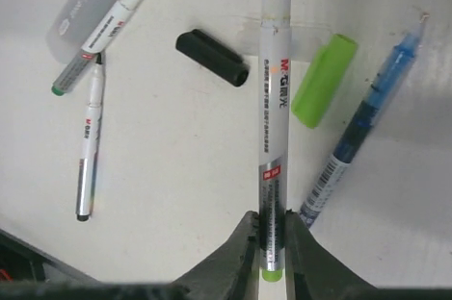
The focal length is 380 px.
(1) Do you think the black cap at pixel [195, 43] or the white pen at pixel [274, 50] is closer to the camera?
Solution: The white pen.
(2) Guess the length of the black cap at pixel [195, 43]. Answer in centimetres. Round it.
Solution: 4 cm.
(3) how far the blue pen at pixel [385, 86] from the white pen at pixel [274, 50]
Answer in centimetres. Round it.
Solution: 6 cm.
